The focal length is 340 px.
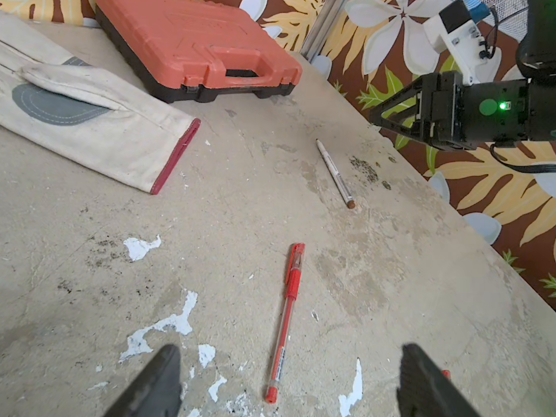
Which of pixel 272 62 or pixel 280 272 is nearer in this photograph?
pixel 280 272

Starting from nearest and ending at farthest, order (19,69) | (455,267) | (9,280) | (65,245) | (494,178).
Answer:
(9,280) < (65,245) < (19,69) < (455,267) < (494,178)

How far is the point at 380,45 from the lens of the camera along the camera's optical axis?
72.2cm

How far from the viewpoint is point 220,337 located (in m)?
0.28

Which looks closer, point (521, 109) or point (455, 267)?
point (521, 109)

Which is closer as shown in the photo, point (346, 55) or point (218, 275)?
point (218, 275)

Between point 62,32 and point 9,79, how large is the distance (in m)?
0.14

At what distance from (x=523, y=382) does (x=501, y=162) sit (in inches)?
14.18

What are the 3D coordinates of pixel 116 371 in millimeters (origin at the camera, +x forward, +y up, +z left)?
(236, -97, 103)

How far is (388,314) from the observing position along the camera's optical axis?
38.0 cm

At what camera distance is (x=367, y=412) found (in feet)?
0.99

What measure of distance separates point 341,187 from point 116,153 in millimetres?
288

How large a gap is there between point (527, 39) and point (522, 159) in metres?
0.39

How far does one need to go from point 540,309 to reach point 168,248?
0.58 metres

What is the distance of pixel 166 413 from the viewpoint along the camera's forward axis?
0.296ft

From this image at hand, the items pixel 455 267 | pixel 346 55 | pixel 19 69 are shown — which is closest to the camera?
pixel 19 69

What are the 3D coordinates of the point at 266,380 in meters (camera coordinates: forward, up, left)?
(0.278, -0.122, 0.008)

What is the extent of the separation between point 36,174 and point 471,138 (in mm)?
398

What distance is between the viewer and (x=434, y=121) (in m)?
0.33

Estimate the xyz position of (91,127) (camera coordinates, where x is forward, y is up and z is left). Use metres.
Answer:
(0.329, 0.074, 0.178)

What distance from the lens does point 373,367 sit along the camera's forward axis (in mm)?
330

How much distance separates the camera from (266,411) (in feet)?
0.87

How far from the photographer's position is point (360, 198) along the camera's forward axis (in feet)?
1.64
